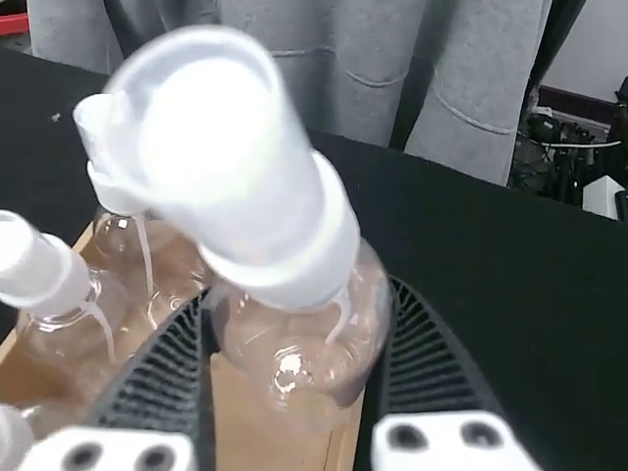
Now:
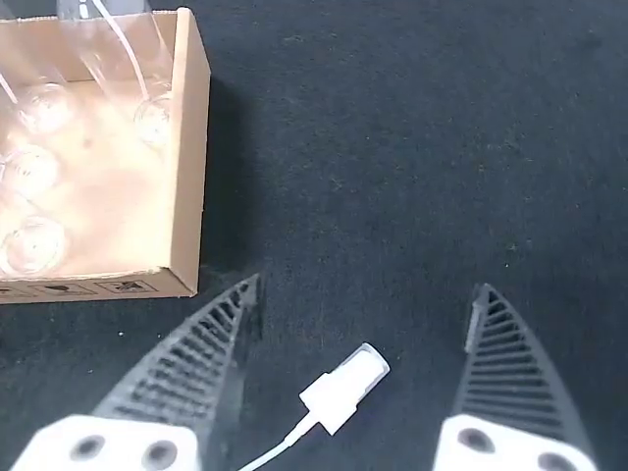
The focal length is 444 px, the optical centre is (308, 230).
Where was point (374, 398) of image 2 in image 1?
out of view
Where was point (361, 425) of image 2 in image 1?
out of view
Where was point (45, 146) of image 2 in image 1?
hidden
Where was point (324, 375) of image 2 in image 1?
out of view
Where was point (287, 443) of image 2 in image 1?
out of view
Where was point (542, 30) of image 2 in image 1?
out of view
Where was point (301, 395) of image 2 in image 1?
out of view
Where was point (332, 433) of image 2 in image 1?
out of view
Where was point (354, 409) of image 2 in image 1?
out of view
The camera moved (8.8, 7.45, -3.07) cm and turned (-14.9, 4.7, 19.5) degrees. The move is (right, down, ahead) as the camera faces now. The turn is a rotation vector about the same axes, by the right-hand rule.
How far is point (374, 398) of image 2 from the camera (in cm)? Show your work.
In image 1: out of view, so can't triangulate
Estimated depth ≈ 21.7 cm
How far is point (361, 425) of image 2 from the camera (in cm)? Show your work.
In image 1: out of view, so can't triangulate
Estimated depth ≈ 21.4 cm
